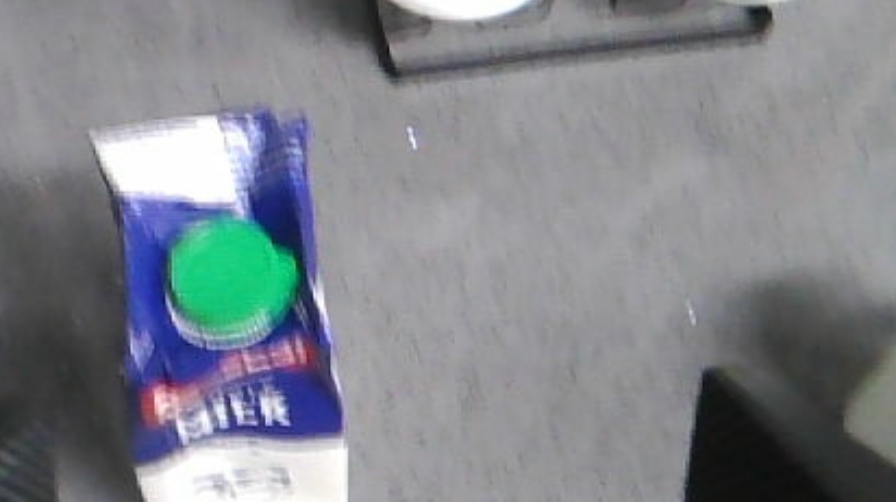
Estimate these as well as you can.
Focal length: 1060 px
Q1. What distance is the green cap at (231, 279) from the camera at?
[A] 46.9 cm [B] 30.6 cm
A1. [B]

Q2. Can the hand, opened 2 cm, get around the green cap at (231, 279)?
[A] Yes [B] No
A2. [B]

